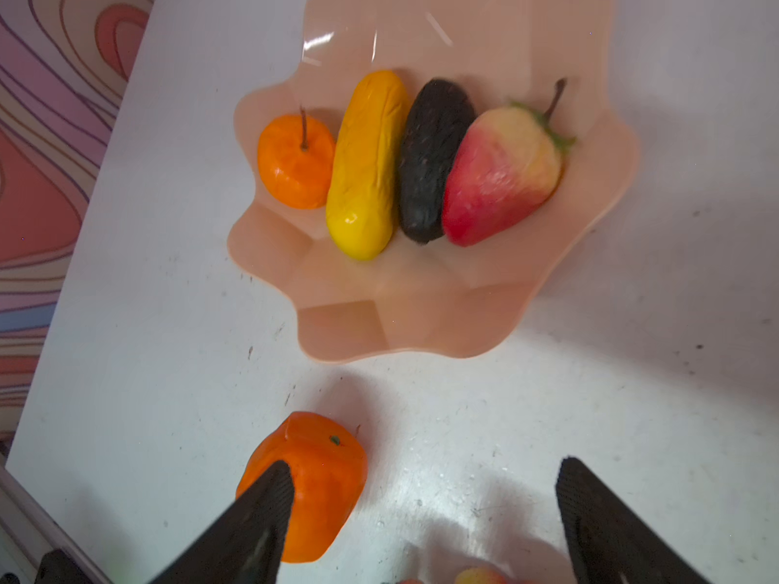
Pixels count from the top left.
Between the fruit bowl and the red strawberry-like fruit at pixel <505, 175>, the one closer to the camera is the red strawberry-like fruit.
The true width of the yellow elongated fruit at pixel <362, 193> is 43 mm.
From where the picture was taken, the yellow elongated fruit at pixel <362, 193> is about 206 mm away.
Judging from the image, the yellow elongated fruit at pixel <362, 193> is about 122 mm long.
